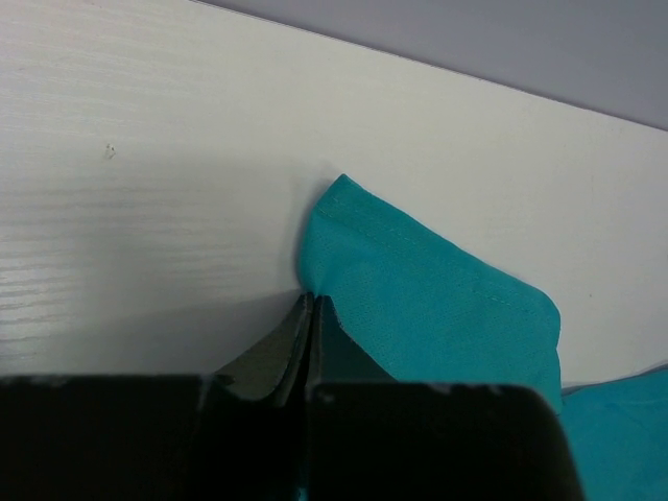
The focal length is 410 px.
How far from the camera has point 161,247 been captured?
0.430 feet

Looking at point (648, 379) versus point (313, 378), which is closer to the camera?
point (313, 378)

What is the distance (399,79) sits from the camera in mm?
178

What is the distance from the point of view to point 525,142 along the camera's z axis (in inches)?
8.52

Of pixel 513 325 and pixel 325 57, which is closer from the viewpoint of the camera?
pixel 325 57

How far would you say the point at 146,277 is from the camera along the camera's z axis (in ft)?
0.423

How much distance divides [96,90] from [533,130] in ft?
0.674

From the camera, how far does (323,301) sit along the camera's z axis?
0.135 meters

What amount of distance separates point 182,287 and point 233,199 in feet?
0.113

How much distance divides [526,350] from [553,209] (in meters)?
0.081

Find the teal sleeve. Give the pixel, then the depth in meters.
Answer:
(428, 303), 0.174 meters

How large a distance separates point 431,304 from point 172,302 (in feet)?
0.340

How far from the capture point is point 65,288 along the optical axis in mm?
119

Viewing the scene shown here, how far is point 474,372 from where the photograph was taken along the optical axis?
0.609 feet

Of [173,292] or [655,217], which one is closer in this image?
[173,292]

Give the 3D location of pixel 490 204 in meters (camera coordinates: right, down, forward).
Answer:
(0.078, -0.025, 0.202)

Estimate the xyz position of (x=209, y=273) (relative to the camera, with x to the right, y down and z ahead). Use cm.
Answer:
(-4.1, 0.6, 13.8)

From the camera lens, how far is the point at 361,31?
0.169m
